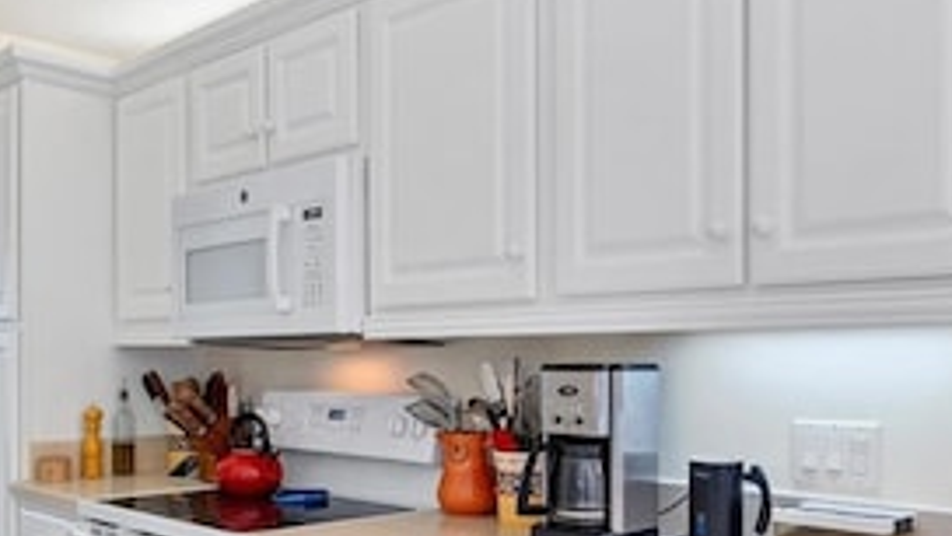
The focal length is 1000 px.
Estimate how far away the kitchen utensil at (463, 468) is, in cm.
237.7
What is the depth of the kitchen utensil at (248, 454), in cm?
278.3
